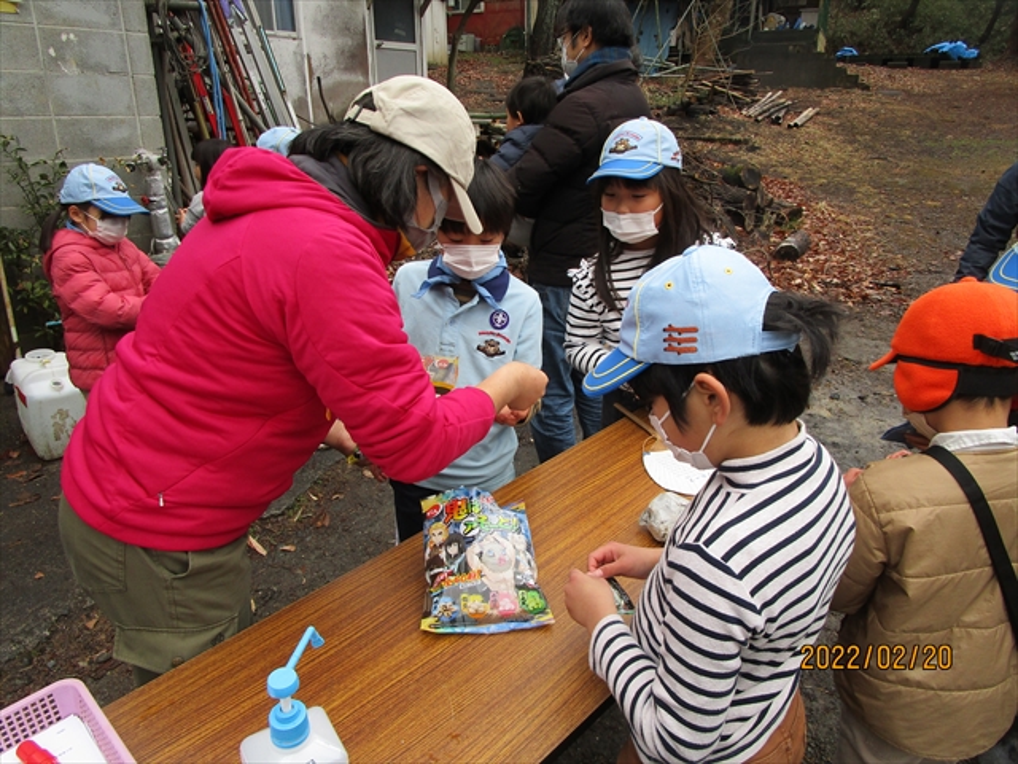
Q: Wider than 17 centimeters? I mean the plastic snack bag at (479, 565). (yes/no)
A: yes
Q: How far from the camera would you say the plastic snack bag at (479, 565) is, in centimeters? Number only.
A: 123.4
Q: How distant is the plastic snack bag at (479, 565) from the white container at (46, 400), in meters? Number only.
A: 2.091
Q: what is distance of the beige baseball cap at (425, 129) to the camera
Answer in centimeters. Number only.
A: 112.5
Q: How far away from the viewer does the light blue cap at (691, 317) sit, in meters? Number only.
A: 0.934
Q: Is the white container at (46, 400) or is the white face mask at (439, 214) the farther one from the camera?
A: white container
